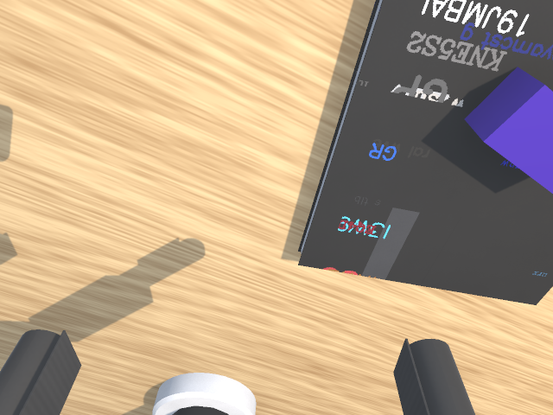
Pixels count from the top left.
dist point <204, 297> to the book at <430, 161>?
176 mm
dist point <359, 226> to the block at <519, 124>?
92 mm
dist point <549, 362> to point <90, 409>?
405 mm
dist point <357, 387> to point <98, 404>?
241 mm
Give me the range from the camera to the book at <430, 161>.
197 mm
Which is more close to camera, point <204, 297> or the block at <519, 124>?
The block at <519, 124>
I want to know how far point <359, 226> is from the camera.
222 mm
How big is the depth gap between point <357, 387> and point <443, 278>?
99 mm
